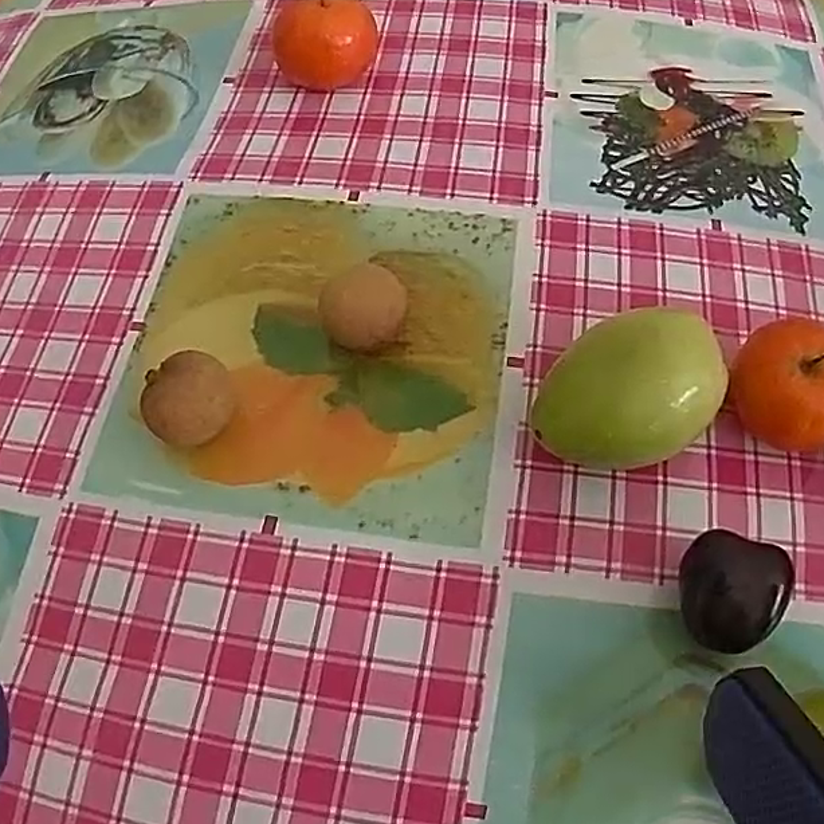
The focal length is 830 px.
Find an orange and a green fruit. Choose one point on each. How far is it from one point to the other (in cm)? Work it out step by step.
Orange: pixel (322, 32), depth ≈ 27.4 cm
Green fruit: pixel (635, 391), depth ≈ 18.9 cm
Offset across the image ≈ 15.7 cm
Depth offset = 27.4 - 18.9 = 8.5 cm
Total distance = √(offset across the image² + depth offset²) = √(15.7² + 8.5²) = 17.9 cm
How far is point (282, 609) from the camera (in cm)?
20.5
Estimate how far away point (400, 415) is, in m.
0.229
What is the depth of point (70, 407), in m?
0.242
